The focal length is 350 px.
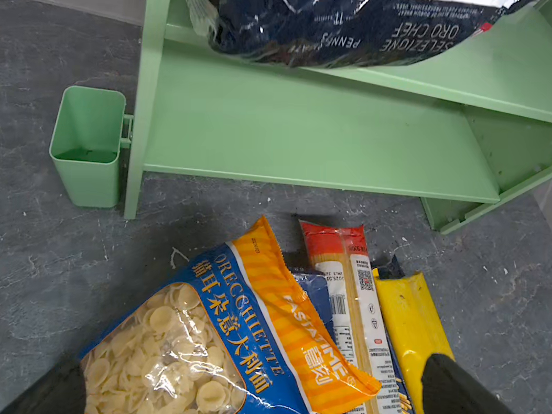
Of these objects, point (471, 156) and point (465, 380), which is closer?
point (465, 380)

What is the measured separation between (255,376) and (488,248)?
1.735ft

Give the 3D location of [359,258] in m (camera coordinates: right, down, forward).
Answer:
(0.103, 0.058, 0.453)

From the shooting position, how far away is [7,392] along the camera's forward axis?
0.317 metres

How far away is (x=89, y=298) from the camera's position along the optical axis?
0.374m

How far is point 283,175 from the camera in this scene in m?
0.384

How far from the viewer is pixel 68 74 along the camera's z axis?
0.474 m

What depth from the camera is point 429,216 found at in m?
0.629

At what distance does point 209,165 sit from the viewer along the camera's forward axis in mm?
353

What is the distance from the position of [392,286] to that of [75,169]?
393 mm

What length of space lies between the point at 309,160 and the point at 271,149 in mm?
47

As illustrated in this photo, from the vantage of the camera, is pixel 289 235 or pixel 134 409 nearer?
pixel 134 409

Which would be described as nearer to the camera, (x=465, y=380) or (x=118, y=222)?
(x=465, y=380)

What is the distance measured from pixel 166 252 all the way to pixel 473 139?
0.480 metres

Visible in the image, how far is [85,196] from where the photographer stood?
0.380 meters

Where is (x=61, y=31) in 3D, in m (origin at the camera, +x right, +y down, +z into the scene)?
(-0.328, -0.251, 0.500)

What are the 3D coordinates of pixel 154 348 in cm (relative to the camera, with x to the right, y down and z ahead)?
(-10.4, 11.1, 30.2)

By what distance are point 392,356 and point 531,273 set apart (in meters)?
0.396

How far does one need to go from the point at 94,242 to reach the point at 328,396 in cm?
29.1

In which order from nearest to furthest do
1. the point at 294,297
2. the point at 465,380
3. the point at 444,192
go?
1. the point at 465,380
2. the point at 294,297
3. the point at 444,192

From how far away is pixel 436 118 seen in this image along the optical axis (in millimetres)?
547

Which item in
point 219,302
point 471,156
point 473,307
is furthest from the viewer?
point 473,307

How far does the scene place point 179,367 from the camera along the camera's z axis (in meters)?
0.301
